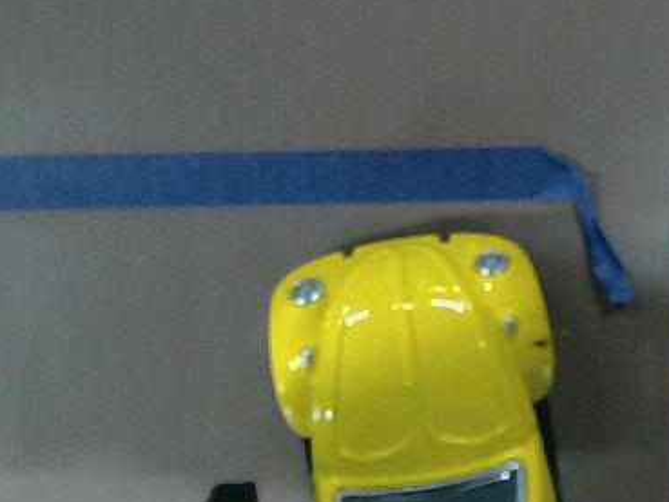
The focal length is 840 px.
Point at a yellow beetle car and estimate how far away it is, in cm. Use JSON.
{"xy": [416, 446], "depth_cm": 13.6}
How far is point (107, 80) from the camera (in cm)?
15.4
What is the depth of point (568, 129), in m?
0.159
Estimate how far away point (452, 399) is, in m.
0.138
